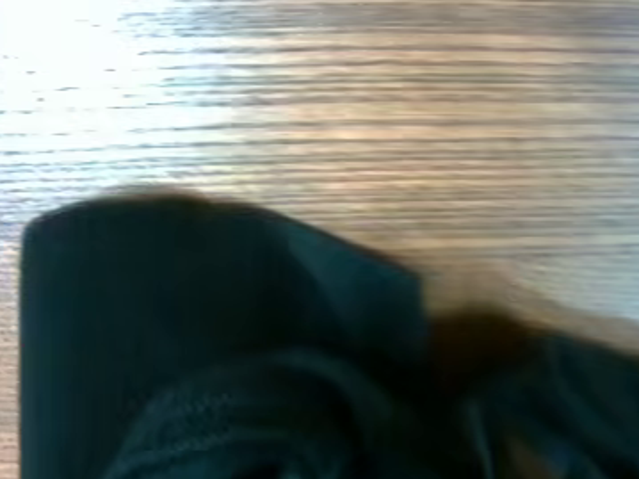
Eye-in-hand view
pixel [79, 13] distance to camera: 122 millimetres.
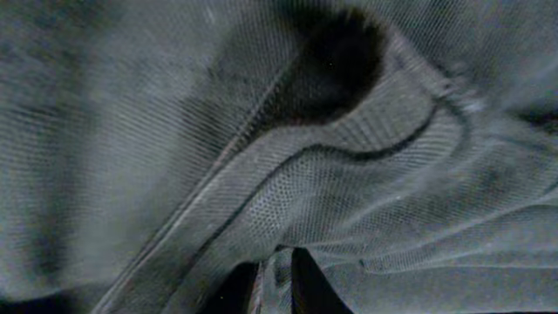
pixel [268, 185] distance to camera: 80 millimetres.
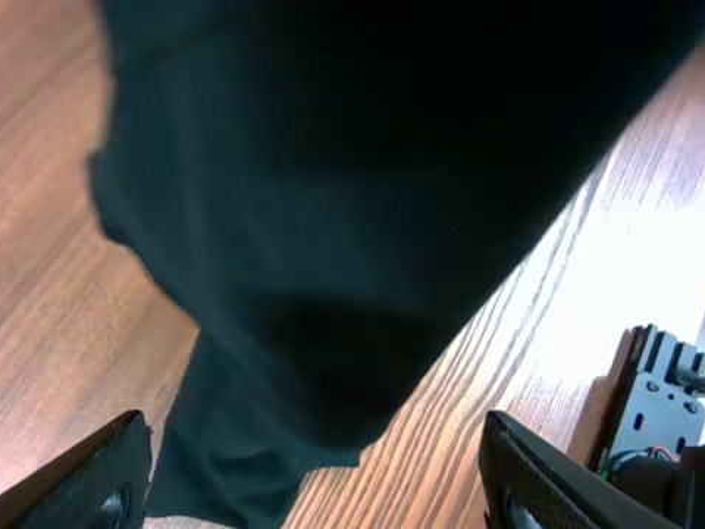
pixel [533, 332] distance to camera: 461 millimetres.
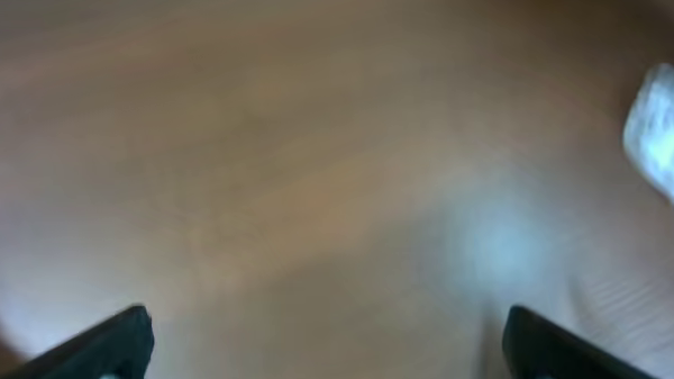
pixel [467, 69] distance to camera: 530 millimetres.
